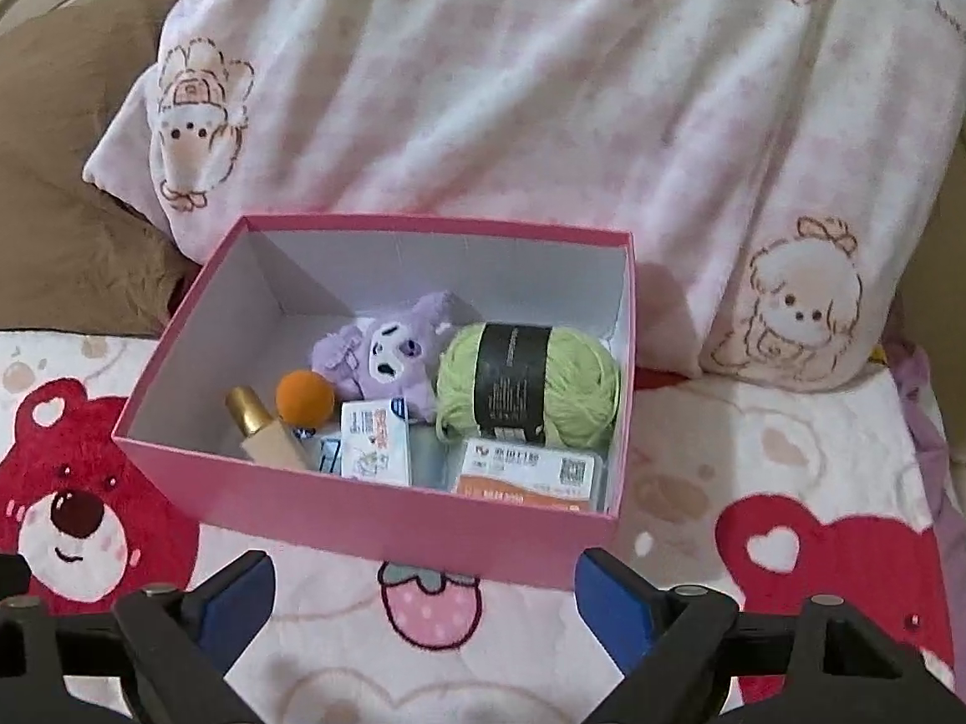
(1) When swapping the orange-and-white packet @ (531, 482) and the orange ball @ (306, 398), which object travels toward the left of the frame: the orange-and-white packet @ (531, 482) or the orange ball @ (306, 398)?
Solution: The orange-and-white packet
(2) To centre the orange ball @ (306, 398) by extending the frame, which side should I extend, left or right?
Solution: Left
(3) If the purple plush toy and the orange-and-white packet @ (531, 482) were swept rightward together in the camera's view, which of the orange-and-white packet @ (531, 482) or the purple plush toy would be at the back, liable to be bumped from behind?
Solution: The purple plush toy
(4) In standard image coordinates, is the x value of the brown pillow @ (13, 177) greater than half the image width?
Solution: No
